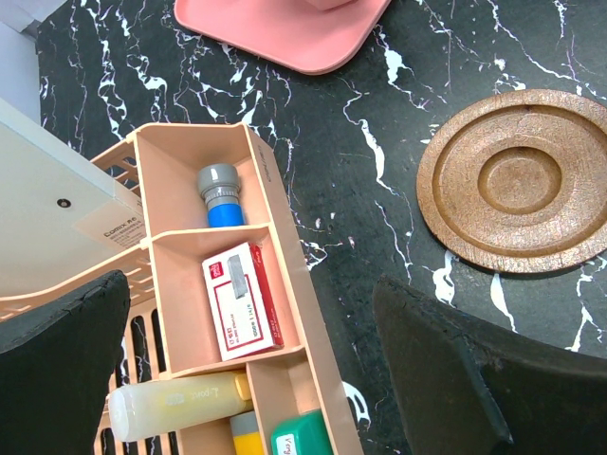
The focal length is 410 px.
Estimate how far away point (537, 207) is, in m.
0.23
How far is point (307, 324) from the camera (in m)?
0.24
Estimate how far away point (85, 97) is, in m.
0.47
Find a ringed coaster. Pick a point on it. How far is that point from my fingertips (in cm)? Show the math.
Where the fingertips would meet: pixel (249, 280), depth ≈ 14.9 cm
Ringed coaster: pixel (533, 172), depth ≈ 23.0 cm
Forward = object depth - fingertip depth = 23.0 - 14.9 = 8.1 cm
Right of the fingertips ≈ 15.9 cm
Down from the fingertips ≈ -5.1 cm
Straight-line distance = √(forward² + right² + down²) = √(8.1² + 15.9² + (-5.1)²) = 18.6 cm
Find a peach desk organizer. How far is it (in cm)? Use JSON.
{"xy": [158, 158], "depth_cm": 28.9}
